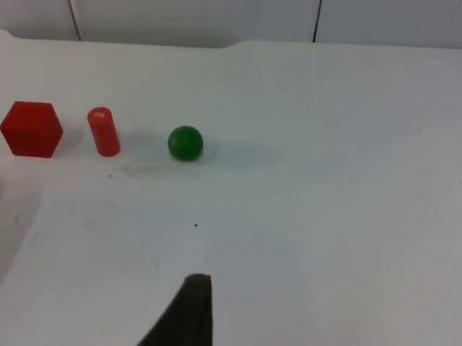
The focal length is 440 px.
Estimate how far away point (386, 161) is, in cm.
56.3
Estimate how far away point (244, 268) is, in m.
0.463
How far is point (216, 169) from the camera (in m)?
0.554
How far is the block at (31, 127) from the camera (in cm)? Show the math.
Real span ≈ 6.7 cm
Edge pixels: (29, 155), (33, 102)
Apparent span = √((33 - 29)² + (155 - 102)²) = 53 px
Distance = focal length · real span / apparent span = 440 · 6.7 / 53 = 55.6 cm
